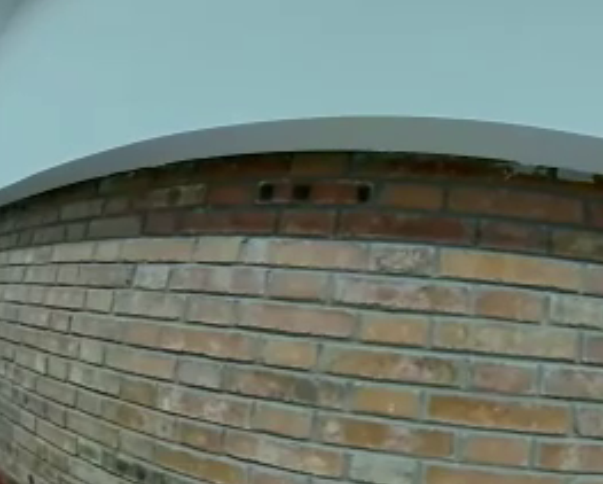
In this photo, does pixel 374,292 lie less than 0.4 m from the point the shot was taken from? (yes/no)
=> no
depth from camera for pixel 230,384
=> Approximately 0.623 m.
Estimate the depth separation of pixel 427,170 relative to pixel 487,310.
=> Estimated 0.117 m.
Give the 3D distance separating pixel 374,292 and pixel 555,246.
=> It comes to 0.302 m.
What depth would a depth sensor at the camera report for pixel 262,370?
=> About 0.601 m from the camera.
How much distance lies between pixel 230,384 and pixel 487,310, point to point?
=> ~0.462 m
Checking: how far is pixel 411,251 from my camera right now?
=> Roughly 0.544 m.
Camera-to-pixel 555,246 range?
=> The camera is 0.439 m from pixel 555,246.
